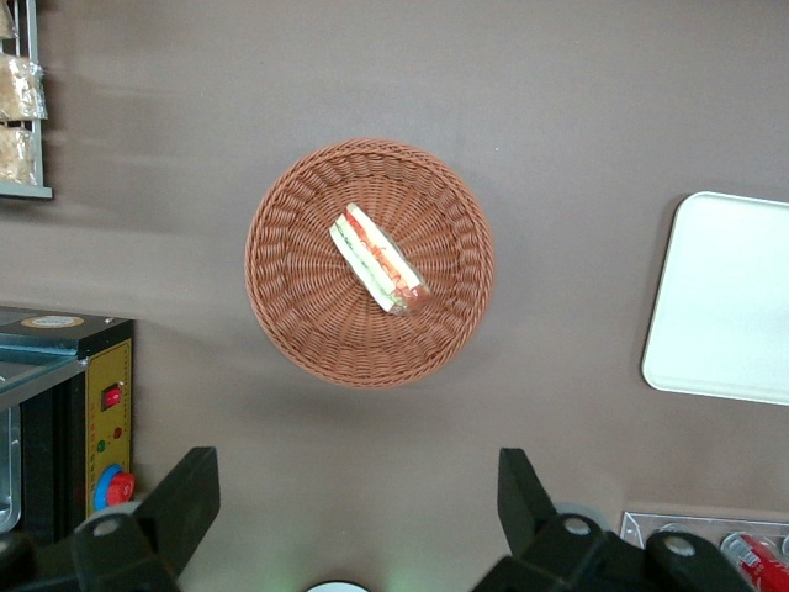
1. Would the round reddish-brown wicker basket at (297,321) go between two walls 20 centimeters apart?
no
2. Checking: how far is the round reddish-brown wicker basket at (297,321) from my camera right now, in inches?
Looking through the camera, the round reddish-brown wicker basket at (297,321) is about 24 inches away.
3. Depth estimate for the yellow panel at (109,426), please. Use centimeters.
The distance from the camera to the yellow panel at (109,426) is 57 centimeters.
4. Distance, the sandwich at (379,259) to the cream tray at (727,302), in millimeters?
The actual distance between the sandwich at (379,259) and the cream tray at (727,302) is close to 474 millimeters.
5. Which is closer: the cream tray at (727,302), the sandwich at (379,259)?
Out of the cream tray at (727,302) and the sandwich at (379,259), closest to the camera is the sandwich.
